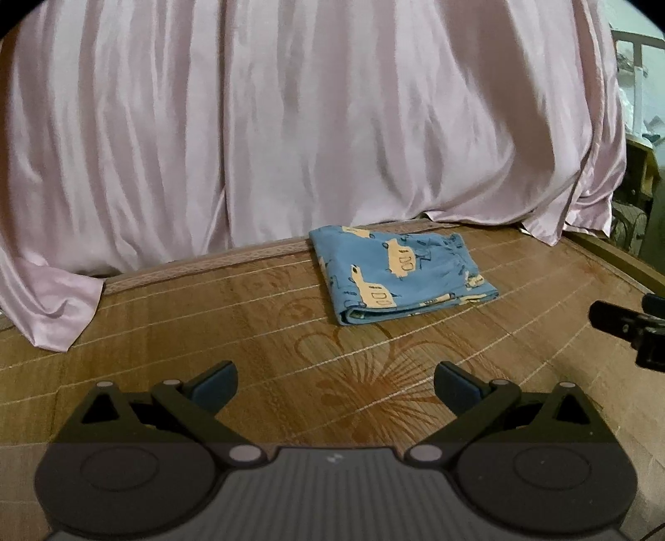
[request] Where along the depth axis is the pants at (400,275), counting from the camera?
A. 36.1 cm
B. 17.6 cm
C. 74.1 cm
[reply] A. 36.1 cm
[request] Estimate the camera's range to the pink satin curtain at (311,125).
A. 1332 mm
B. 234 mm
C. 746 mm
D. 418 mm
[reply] D. 418 mm
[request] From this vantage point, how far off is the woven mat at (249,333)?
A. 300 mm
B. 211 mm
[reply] A. 300 mm
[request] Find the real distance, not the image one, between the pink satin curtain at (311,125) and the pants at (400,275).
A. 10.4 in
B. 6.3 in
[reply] A. 10.4 in
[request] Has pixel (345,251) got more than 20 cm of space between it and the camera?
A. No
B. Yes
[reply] B. Yes
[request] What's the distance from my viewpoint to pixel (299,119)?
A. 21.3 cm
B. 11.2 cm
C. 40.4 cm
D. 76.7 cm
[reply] C. 40.4 cm
